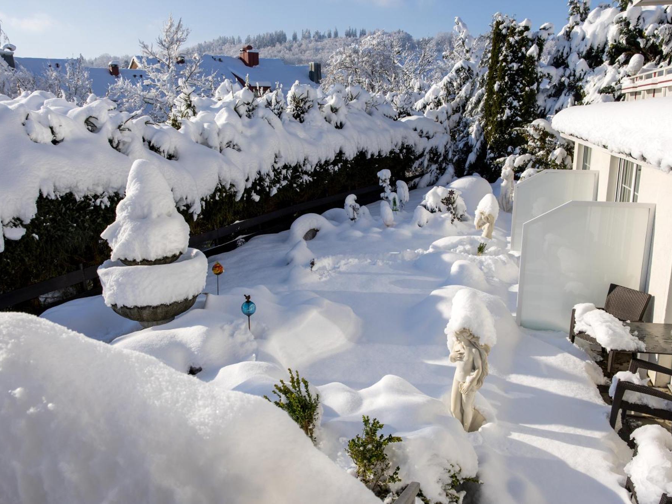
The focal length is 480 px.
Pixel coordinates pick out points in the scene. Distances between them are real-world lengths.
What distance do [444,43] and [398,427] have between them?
261 ft

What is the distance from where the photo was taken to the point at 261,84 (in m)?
42.1

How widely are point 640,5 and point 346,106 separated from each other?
45.9 ft

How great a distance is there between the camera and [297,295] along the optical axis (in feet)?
27.7

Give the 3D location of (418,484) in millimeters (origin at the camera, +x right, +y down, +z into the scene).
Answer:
(363, 1026, 2109)

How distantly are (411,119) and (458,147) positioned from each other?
3027 millimetres

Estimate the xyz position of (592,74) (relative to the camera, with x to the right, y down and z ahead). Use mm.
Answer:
(10624, -7345, 19932)

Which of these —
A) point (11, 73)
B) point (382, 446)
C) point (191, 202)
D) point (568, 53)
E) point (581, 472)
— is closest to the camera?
point (382, 446)

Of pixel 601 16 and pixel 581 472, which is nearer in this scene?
pixel 581 472

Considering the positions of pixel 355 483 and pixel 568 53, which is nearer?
pixel 355 483

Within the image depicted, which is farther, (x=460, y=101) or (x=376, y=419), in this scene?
(x=460, y=101)

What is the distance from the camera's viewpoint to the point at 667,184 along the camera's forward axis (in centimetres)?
627

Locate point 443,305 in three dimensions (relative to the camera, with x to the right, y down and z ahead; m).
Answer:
(1.73, 0.86, 7.70)

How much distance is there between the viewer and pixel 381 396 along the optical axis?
16.6ft

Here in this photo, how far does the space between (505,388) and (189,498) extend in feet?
18.3

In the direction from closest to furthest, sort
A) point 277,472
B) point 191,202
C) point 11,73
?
point 277,472 → point 191,202 → point 11,73

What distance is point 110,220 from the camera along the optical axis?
932 cm

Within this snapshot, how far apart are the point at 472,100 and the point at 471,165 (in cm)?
356

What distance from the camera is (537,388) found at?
593cm

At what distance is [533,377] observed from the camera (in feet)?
20.3

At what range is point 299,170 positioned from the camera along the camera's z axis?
15230 millimetres

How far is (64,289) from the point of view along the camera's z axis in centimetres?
942

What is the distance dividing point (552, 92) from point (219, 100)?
1511 cm
